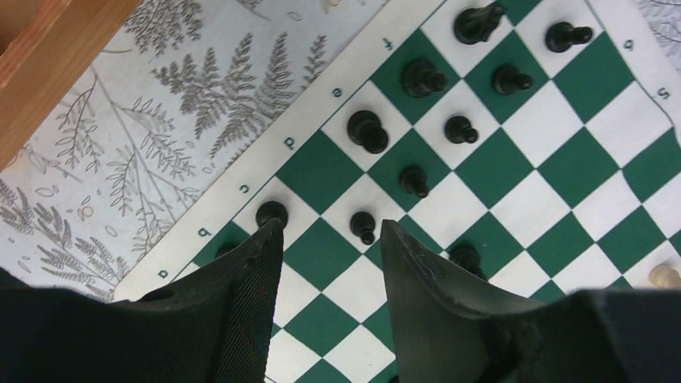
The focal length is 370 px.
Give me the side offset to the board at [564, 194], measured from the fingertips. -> Roughly 5.7 in right for the board.
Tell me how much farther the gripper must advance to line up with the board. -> Roughly 2.3 in ahead of the tips.
